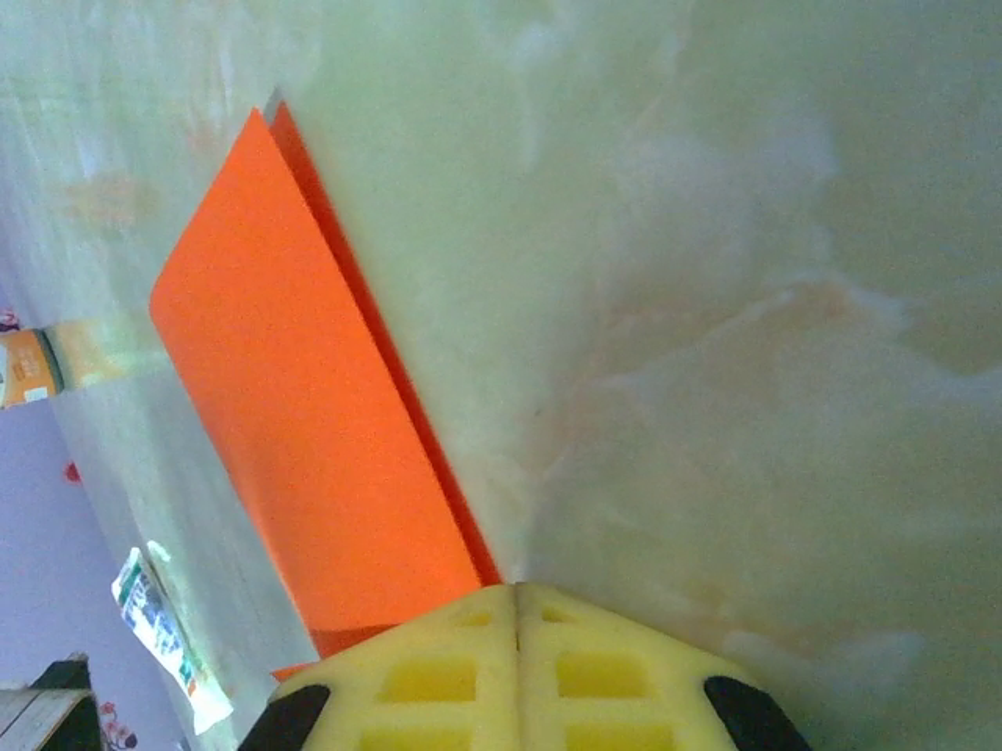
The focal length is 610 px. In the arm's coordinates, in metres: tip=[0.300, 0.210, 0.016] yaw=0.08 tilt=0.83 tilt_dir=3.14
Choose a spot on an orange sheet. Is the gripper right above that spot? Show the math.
Orange sheet: pixel (360, 515)
Going straight down, the gripper lands at: (535, 602)
Gap right in the image: about -0.044 m
Gap up in the image: about -0.003 m
Image right, in the arm's axes = (cos(yaw), sin(yaw)) = (cos(0.08), sin(0.08)) = (0.997, 0.080)
Image up, in the arm's axes = (-sin(yaw), cos(yaw)) = (-0.080, 0.997)
Move = gap right * image right + gap up * image up = -0.044 * (0.997, 0.080) + (-0.003) * (-0.080, 0.997) = (-0.044, -0.007) m
Target = tip + move = (0.300, 0.210) + (-0.044, -0.007) = (0.256, 0.203) m
Length of the move = sqrt((-0.044)^2 + (-0.007)^2) = 0.045 m
Lined up (within 0.02 m)? 0.045 >= 0.02, so no
